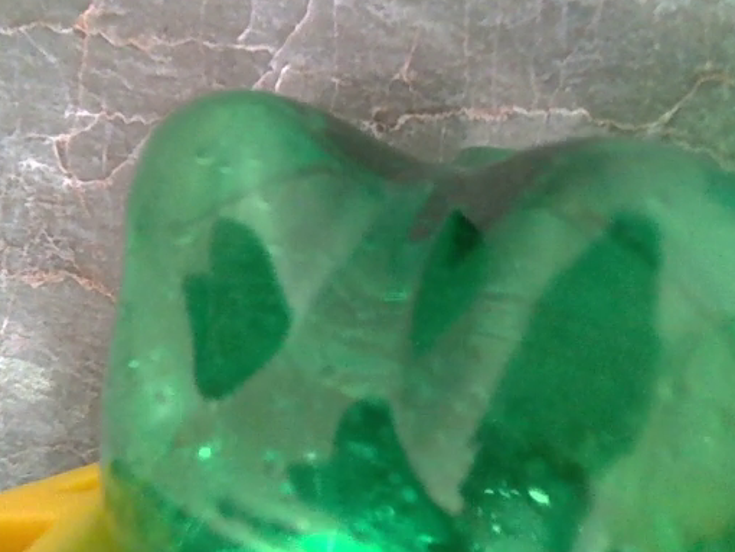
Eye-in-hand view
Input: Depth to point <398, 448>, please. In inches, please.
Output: 2.2in
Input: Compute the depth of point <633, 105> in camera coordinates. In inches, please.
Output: 3.2in
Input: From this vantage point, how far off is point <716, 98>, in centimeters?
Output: 8.2cm
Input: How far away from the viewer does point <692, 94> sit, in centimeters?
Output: 8.2cm
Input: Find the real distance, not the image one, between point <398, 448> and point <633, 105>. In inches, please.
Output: 2.4in
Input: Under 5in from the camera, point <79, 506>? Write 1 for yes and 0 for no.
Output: 1
